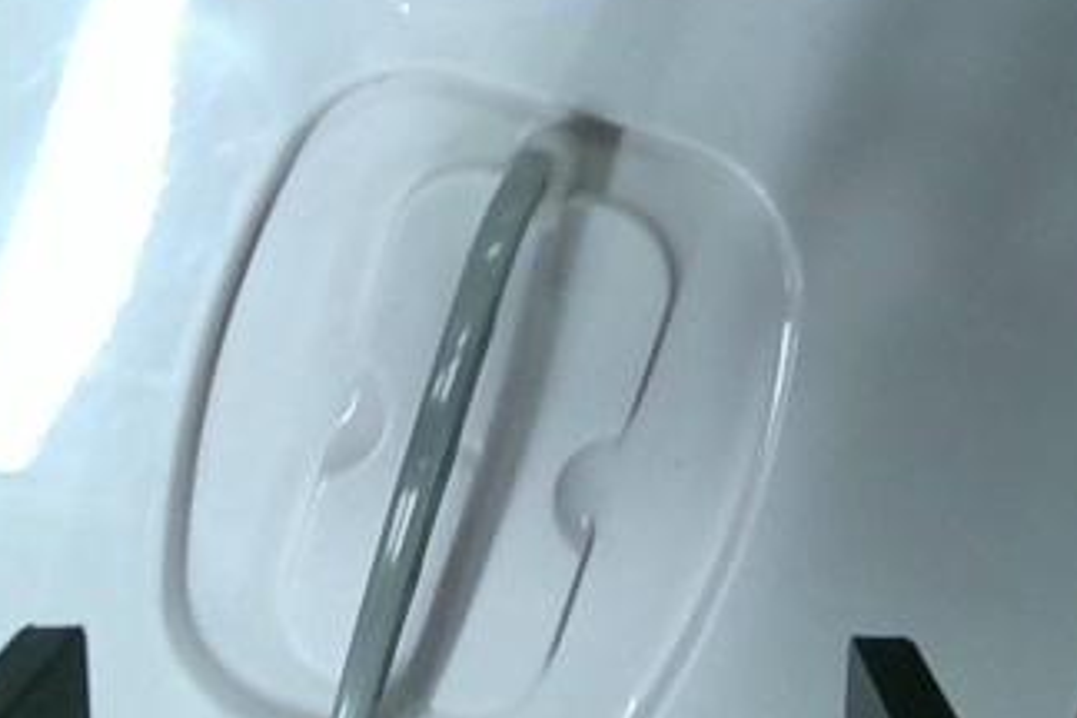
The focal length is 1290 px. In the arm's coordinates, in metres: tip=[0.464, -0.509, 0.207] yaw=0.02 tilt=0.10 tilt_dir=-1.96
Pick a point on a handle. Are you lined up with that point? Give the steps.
Handle: at (470, 320)
Going straight down, the gripper lands at: (513, 435)
Gap right in the image ≈ -0.007 m
Gap up in the image ≈ 0.024 m
Image right, in the arm's axes = (cos(yaw), sin(yaw)) = (cos(0.02), sin(0.02)) = (1.000, 0.020)
Image up, in the arm's axes = (-sin(yaw), cos(yaw)) = (-0.020, 1.000)
Move = gap right × image right + gap up × image up = -0.007 × (1.000, 0.020) + 0.024 × (-0.020, 1.000) = (-0.007, 0.024) m
Goal = tip + move = (0.464, -0.509) + (-0.007, 0.024) = (0.457, -0.485) m
Length of the move = √((-0.007)² + 0.024²) = 0.025 m
Lined up (within 0.02 m)? 0.025 ≥ 0.02, so no
